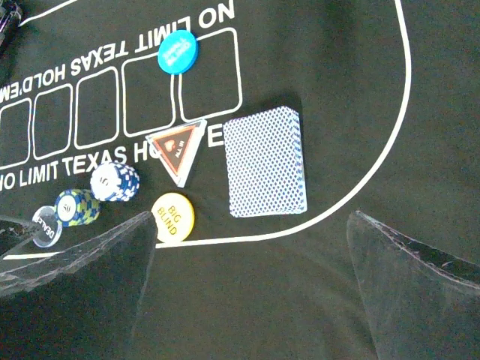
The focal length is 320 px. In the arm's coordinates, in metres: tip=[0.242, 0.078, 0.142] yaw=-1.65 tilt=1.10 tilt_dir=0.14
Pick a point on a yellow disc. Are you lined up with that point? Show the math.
Yellow disc: pixel (172, 209)
Going straight down, the gripper lands at: (316, 226)
Gap right in the image ≈ -0.143 m
Gap up in the image ≈ 0.019 m
Image right, in the arm's axes = (cos(yaw), sin(yaw)) = (cos(-1.65), sin(-1.65)) = (-0.079, -0.997)
Image up, in the arm's axes = (-sin(yaw), cos(yaw)) = (0.997, -0.079)
Move = gap right × image right + gap up × image up = -0.143 × (-0.079, -0.997) + 0.019 × (0.997, -0.079) = (0.030, 0.141) m
Goal = tip + move = (0.242, 0.078) + (0.030, 0.141) = (0.272, 0.219) m
Length of the move = √(0.030² + 0.141²) = 0.144 m
Lined up (within 0.02 m)? 0.144 ≥ 0.02, so no
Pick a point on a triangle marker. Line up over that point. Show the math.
Triangle marker: pixel (175, 142)
Going straight down, the gripper lands at: (316, 226)
Gap right in the image ≈ -0.138 m
Gap up in the image ≈ 0.086 m
Image right, in the arm's axes = (cos(yaw), sin(yaw)) = (cos(-1.65), sin(-1.65)) = (-0.079, -0.997)
Image up, in the arm's axes = (-sin(yaw), cos(yaw)) = (0.997, -0.079)
Move = gap right × image right + gap up × image up = -0.138 × (-0.079, -0.997) + 0.086 × (0.997, -0.079) = (0.097, 0.131) m
Goal = tip + move = (0.242, 0.078) + (0.097, 0.131) = (0.339, 0.209) m
Length of the move = √(0.097² + 0.131²) = 0.163 m
Already lined up (within 0.02 m)? 0.163 ≥ 0.02, so no
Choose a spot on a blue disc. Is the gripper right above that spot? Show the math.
Blue disc: pixel (179, 45)
Going straight down, the gripper lands at: (316, 226)
Gap right in the image ≈ -0.139 m
Gap up in the image ≈ 0.197 m
Image right, in the arm's axes = (cos(yaw), sin(yaw)) = (cos(-1.65), sin(-1.65)) = (-0.079, -0.997)
Image up, in the arm's axes = (-sin(yaw), cos(yaw)) = (0.997, -0.079)
Move = gap right × image right + gap up × image up = -0.139 × (-0.079, -0.997) + 0.197 × (0.997, -0.079) = (0.207, 0.123) m
Goal = tip + move = (0.242, 0.078) + (0.207, 0.123) = (0.449, 0.201) m
Length of the move = √(0.207² + 0.123²) = 0.241 m
Lined up (within 0.02 m)? 0.241 ≥ 0.02, so no
